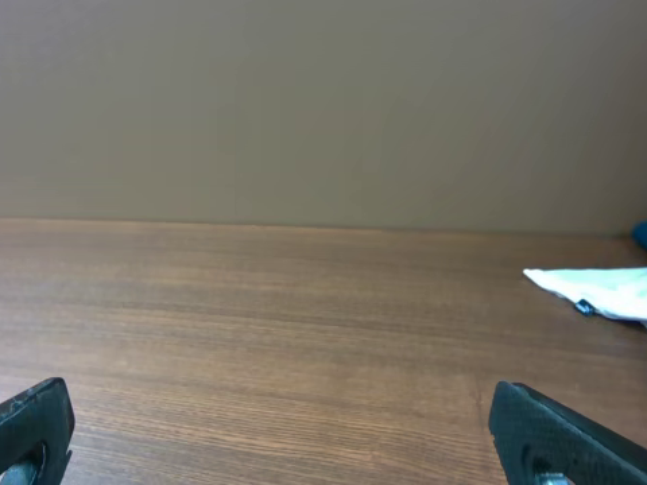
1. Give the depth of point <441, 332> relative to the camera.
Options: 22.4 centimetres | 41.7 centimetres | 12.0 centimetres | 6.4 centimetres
41.7 centimetres
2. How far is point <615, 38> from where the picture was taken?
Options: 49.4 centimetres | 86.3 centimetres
49.4 centimetres
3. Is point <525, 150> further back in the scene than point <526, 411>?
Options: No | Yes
Yes
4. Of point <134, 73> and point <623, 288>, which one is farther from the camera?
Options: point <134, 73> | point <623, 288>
point <134, 73>
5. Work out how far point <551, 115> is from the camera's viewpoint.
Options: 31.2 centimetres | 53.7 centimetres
53.7 centimetres
